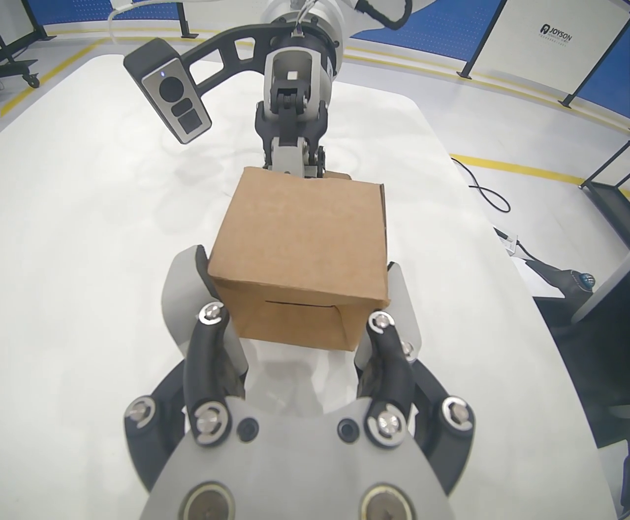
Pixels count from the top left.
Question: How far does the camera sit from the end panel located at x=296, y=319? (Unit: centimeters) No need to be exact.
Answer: About 12 cm from the camera.

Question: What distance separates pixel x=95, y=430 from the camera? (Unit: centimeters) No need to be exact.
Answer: I'd estimate 12 cm.

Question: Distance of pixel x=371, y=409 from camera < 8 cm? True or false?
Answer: True

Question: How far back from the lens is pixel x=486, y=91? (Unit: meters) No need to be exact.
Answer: 2.26 m.

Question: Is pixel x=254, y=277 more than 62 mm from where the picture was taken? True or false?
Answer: True

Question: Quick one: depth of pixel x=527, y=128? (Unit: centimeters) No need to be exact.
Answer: Approximately 190 cm.

